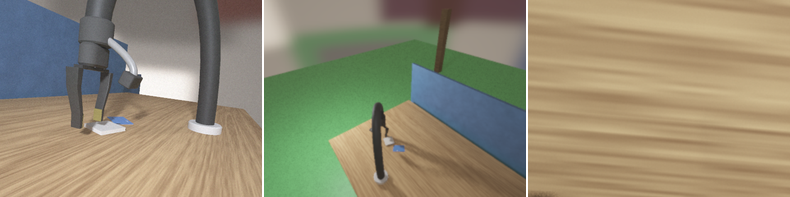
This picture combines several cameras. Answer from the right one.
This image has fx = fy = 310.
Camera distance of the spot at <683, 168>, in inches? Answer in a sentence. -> The camera sees the spot at <683, 168> at a depth of 5.3 inches.
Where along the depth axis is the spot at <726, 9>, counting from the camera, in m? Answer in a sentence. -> The spot at <726, 9> lies at roughly 0.114 meters from the camera.
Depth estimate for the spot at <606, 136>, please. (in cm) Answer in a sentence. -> Relative to the camera, the spot at <606, 136> sits at a depth of 12.1 centimeters.
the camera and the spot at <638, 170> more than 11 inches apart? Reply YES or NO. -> NO
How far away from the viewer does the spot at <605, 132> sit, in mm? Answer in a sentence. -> The spot at <605, 132> lies at roughly 120 millimeters from the camera.
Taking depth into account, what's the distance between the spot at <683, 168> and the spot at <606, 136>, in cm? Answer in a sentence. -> From the spot at <683, 168> to the spot at <606, 136> it is 3.6 centimeters.
